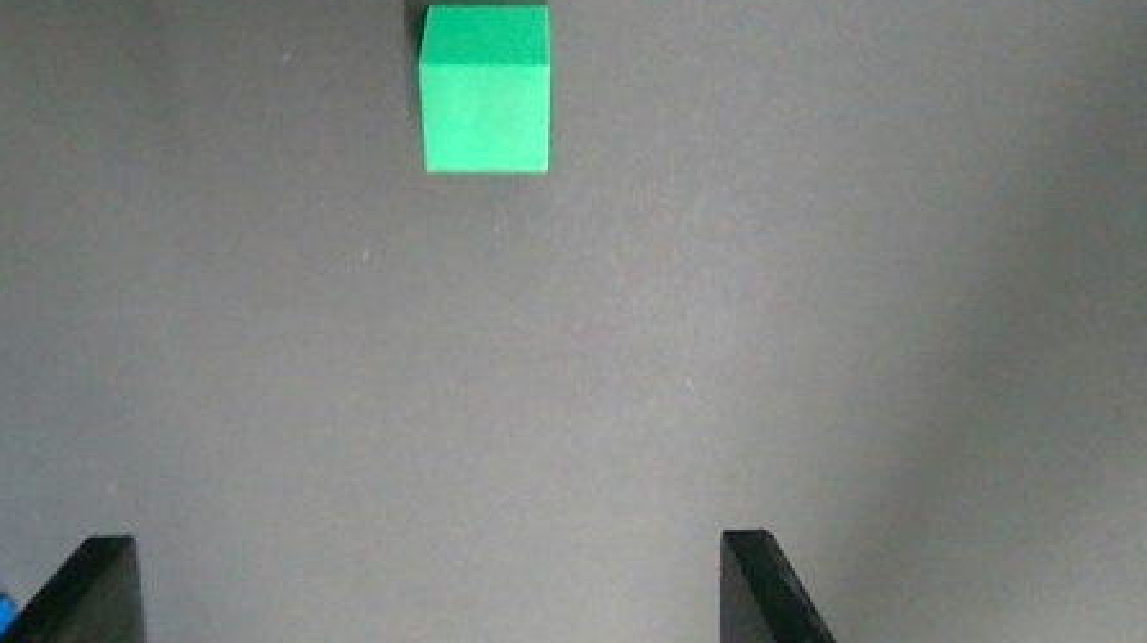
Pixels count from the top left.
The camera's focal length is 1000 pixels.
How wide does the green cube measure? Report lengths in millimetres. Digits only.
34

